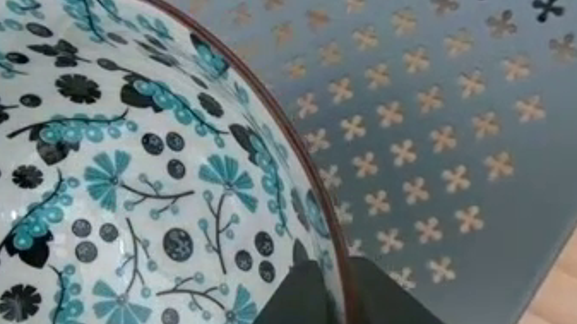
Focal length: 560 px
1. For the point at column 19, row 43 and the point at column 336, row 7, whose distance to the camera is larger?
the point at column 336, row 7
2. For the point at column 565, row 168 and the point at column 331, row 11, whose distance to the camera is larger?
the point at column 331, row 11
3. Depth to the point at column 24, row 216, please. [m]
0.150 m
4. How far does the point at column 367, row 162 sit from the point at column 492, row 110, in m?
0.036 m
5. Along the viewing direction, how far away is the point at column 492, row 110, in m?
0.147 m
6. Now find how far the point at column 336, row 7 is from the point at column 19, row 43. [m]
0.086 m
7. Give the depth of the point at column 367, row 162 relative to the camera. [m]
0.161 m
